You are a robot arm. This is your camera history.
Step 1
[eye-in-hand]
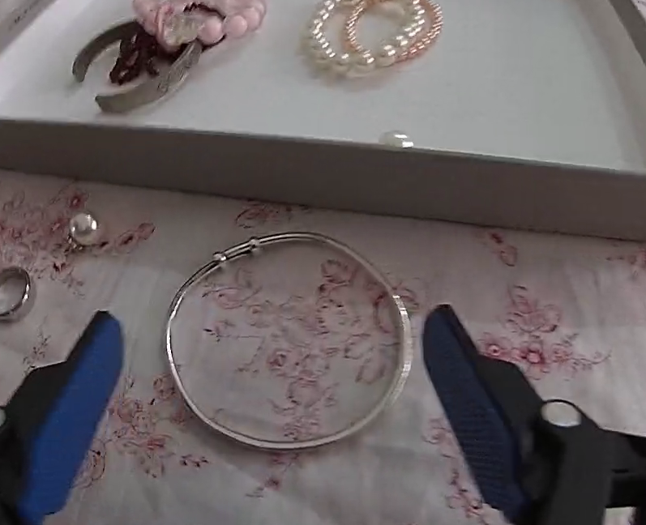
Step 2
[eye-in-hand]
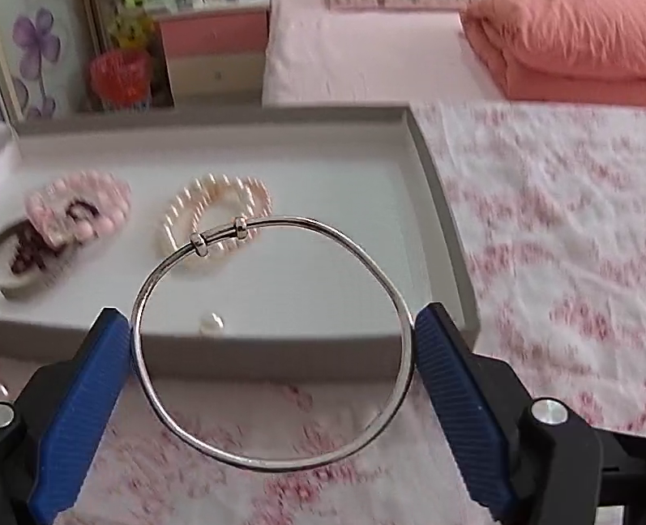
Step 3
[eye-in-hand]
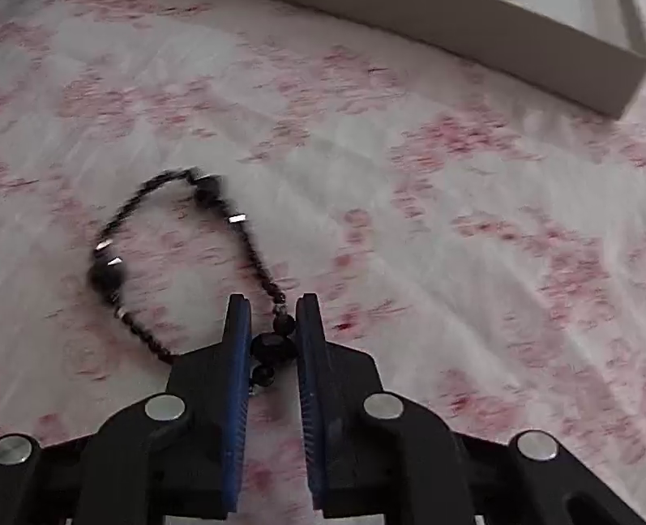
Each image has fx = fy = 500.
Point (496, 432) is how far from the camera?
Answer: Approx. 12.4 centimeters
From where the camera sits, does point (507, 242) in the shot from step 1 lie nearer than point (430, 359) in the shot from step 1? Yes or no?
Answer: No
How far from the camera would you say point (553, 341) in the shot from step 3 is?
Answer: Approx. 13.8 centimeters
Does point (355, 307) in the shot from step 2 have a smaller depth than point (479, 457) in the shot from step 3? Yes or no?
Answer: No
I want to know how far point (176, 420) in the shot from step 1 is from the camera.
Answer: Approx. 13.5 centimeters
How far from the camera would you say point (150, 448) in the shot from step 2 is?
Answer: Approx. 19.4 centimeters
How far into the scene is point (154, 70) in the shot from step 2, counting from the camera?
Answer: Approx. 197.3 centimeters
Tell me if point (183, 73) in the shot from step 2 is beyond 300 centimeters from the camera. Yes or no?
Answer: No
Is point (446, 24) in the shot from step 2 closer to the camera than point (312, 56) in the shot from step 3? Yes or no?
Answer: No
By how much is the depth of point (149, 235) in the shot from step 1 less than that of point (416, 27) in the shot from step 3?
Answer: 2.6 centimeters
